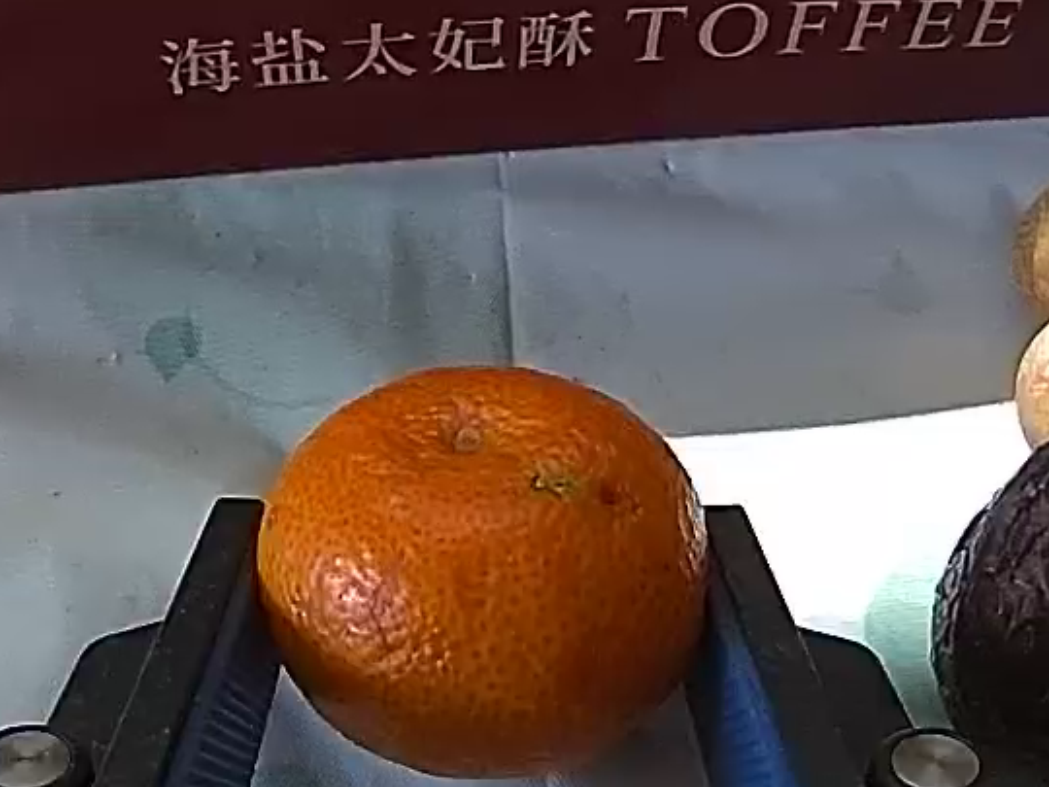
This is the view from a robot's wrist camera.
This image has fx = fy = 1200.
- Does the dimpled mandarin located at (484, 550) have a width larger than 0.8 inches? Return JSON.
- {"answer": true}
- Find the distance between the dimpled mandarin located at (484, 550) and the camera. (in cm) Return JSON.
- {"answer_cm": 9.5}
